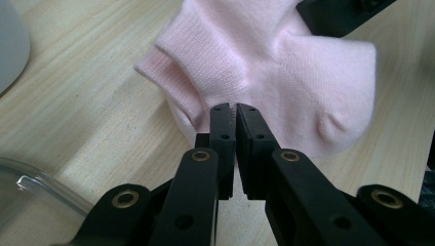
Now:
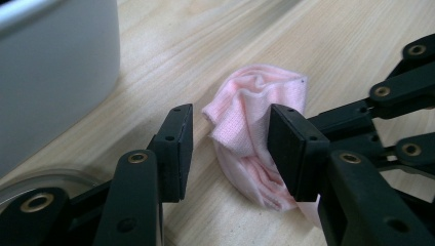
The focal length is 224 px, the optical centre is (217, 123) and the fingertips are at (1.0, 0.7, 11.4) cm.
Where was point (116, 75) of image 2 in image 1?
[28, 50]
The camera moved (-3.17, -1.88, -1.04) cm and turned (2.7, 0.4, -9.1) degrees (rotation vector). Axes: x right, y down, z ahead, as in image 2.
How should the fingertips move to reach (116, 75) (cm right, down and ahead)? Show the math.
Match in image 1: (28, 50)
Lens distortion: small
Corrected for the turn = (28, 50) rotated by (-2.7, -0.4, 9.1) degrees = (42, 33)
Shift in x = 42 - 116 = -74 px
Pixels from centre = 42 - 217 = -175 px
Depth = (focal length * move right - pixels from centre * move ahead) / shift = (224 * (-3.17) - (-175) * (-1.04)) / (-74) = (-710.08 - 182) / (-74) = -892.08 / (-74) = 12.1 cm
Right of the camera = (x - centre x) * depth / focal length = (116 - 217) * 12.1 / 224 = -5.5 cm
Down from the camera = (y - centre y) * depth / focal length = (75 - 123) * 12.1 / 224 = -2.6 cm
Offset = (right, down, depth) - fingertips = (-5.5, -2.6, 12.1) - (1.0, 0.7, 11.4) = (-6.5, -3.3, 0.7) cm
Between the fingers? no
